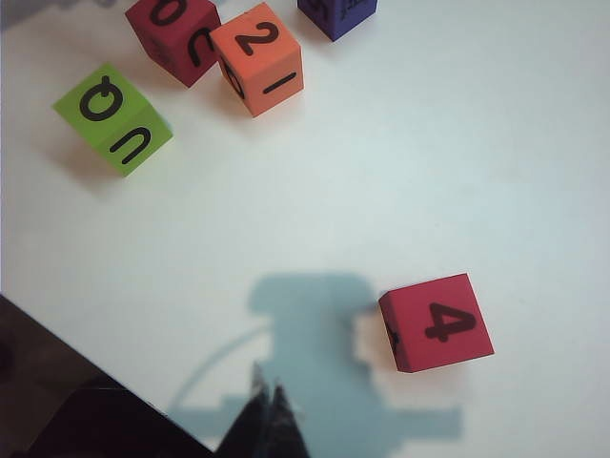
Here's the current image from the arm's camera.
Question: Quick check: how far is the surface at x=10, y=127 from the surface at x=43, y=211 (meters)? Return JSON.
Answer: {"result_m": 0.086}

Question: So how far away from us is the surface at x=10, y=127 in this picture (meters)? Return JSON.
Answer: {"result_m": 0.365}

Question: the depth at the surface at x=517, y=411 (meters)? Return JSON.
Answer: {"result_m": 0.293}

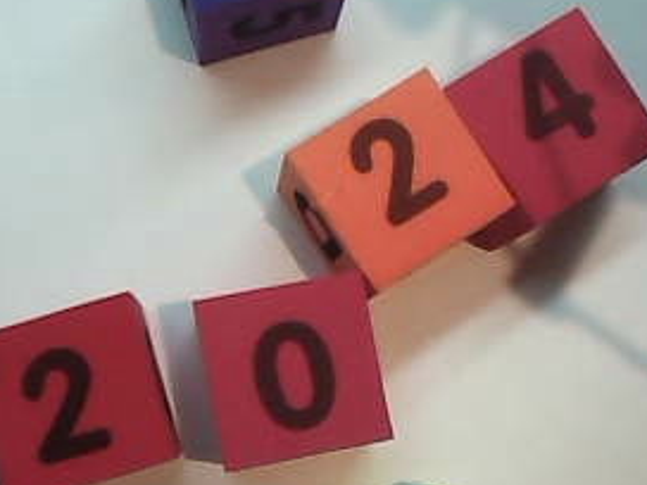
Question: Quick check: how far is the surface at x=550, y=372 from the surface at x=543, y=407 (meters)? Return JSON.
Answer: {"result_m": 0.012}

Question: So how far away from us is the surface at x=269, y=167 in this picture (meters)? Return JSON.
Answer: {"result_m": 0.371}

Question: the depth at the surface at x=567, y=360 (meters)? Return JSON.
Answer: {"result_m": 0.370}

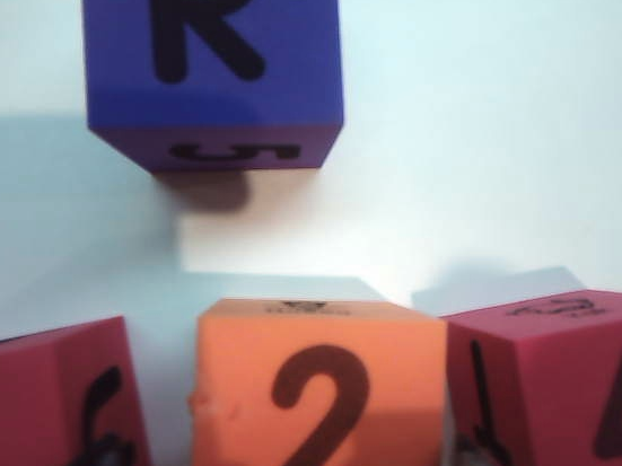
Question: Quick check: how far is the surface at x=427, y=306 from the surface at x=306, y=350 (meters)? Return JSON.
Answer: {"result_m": 0.065}

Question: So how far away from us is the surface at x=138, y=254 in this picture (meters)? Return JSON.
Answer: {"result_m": 0.150}

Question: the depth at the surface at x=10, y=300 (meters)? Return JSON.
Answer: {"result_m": 0.146}

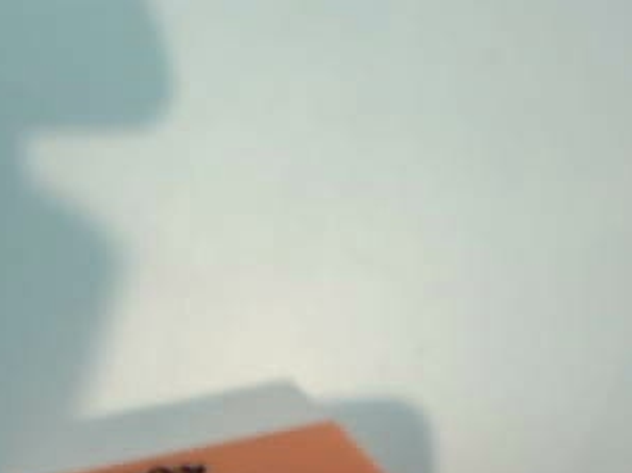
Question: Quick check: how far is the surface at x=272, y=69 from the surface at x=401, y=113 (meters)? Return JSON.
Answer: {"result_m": 0.020}

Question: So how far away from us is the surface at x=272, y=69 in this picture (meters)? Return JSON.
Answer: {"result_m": 0.140}

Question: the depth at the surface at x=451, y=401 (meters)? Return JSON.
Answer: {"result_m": 0.147}

